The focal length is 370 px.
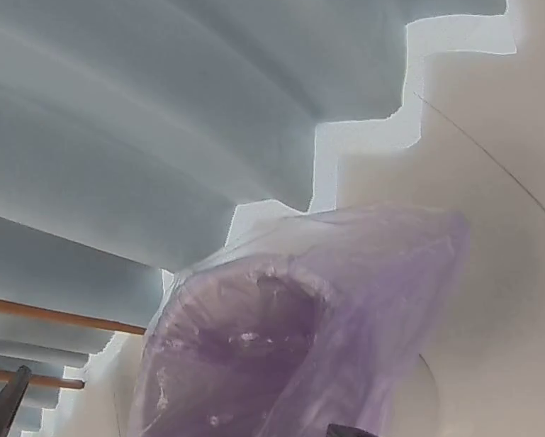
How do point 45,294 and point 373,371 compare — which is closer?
point 373,371

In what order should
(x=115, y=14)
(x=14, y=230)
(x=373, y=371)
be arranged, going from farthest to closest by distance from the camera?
(x=14, y=230), (x=115, y=14), (x=373, y=371)

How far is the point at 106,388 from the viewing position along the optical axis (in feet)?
2.423

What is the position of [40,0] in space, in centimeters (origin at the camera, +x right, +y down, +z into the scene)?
(-18.2, -19.5, 25.1)

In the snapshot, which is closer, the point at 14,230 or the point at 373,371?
the point at 373,371

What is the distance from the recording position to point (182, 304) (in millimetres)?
311

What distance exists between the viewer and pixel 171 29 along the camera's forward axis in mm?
363

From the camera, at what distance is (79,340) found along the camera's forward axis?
0.690 m

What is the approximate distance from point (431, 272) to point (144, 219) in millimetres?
382

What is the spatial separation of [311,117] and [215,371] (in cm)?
38.6

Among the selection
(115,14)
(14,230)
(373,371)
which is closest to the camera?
(373,371)

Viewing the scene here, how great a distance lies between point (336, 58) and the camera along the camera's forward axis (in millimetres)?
413

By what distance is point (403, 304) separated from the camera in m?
0.224

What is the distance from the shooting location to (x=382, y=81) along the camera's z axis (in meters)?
0.448

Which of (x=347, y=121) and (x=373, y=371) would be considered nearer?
(x=373, y=371)

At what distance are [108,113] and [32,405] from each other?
82.3cm

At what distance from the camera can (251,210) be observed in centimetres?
62.7

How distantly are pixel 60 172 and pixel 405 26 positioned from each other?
1.667 feet

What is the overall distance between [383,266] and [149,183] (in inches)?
14.11

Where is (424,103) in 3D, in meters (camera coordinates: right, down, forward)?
(0.217, -0.159, 0.519)

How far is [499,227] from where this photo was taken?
1.323ft

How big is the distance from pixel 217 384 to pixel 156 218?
27.1 cm

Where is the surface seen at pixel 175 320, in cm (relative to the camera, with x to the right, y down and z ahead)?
(-8.5, 9.1, 31.4)
